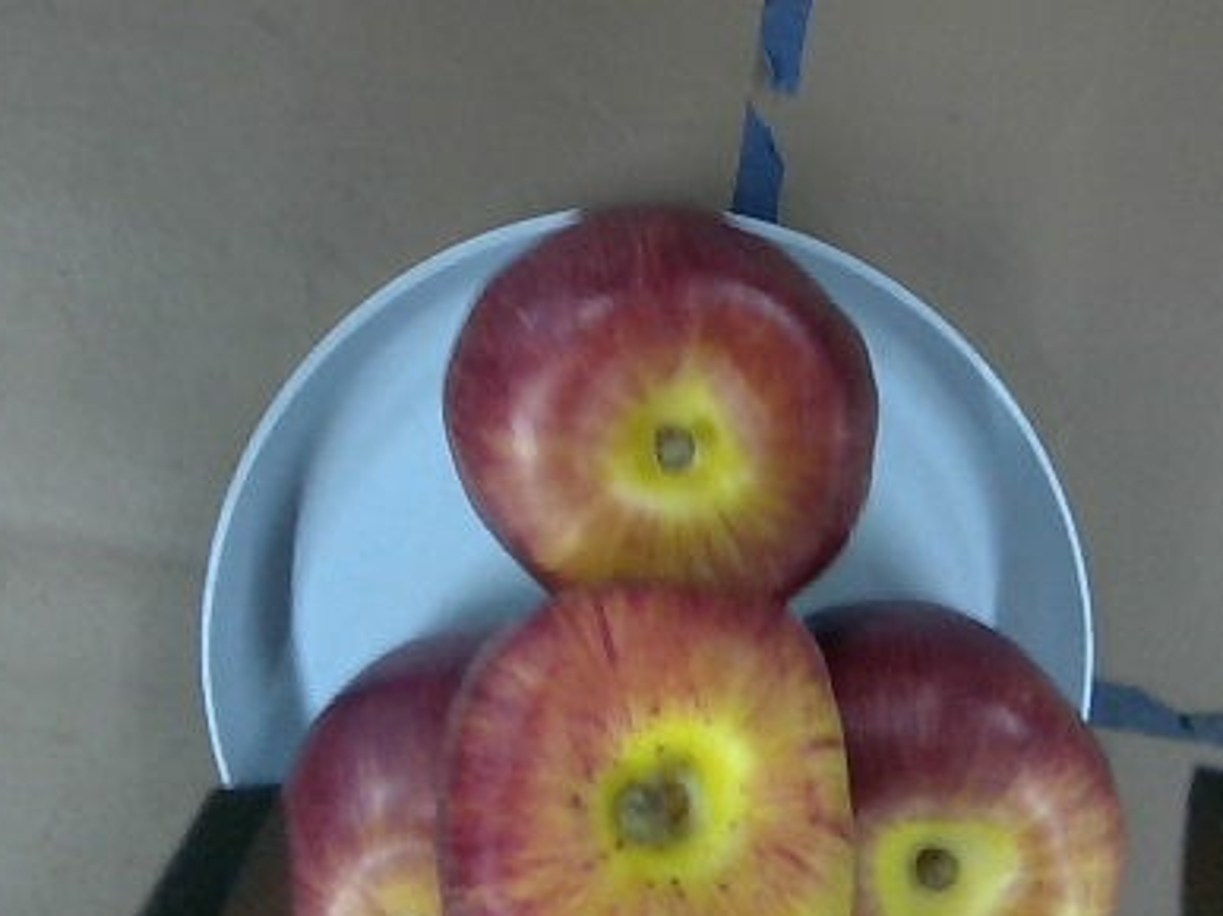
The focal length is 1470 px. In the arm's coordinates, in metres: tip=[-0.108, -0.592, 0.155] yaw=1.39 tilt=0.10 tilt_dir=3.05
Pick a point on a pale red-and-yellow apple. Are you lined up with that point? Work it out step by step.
Pale red-and-yellow apple: at (987, 816)
Going straight down, the gripper lands at: (712, 700)
Gap right in the image ≈ 0.047 m
Gap up in the image ≈ -0.034 m
Image right, in the arm's axes = (cos(yaw), sin(yaw)) = (cos(1.39), sin(1.39)) = (0.180, 0.984)
Image up, in the arm's axes = (-sin(yaw), cos(yaw)) = (-0.984, 0.180)
Move = gap right · image right + gap up · image up = 0.047 · (0.180, 0.984) + (-0.034) · (-0.984, 0.180) = (0.042, 0.040) m
New position = tip + move = (-0.108, -0.592) + (0.042, 0.040) = (-0.066, -0.552) m
Distance to move = √(0.042² + 0.040²) = 0.058 m
Lined up (within 0.02 m)? 0.058 ≥ 0.02, so no
